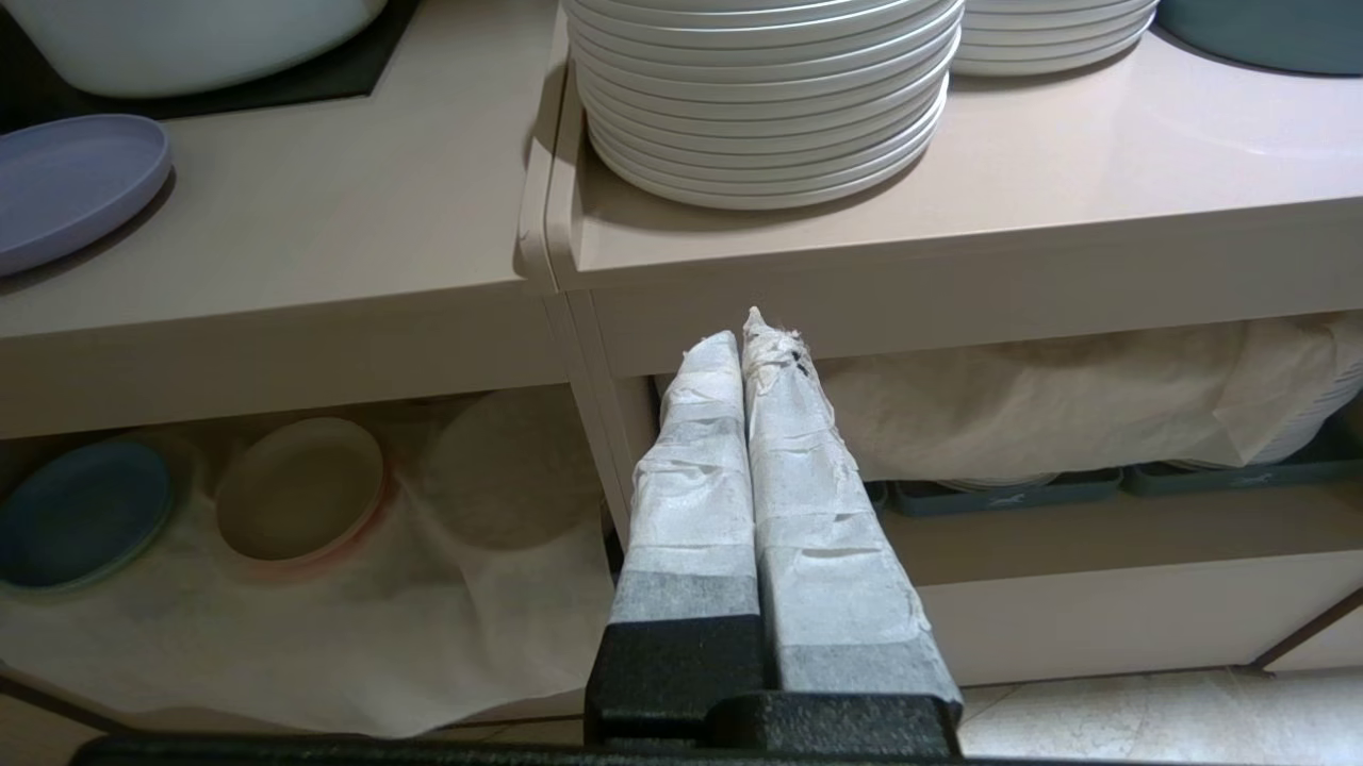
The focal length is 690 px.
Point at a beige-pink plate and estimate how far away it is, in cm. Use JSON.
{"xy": [304, 490], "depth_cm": 81.4}
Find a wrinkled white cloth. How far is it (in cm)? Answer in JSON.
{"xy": [318, 639], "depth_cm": 74.0}
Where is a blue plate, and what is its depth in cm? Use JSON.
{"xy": [79, 512], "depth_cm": 80.9}
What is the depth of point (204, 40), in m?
0.558
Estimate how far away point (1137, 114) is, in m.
0.444
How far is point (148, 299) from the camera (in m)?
0.405
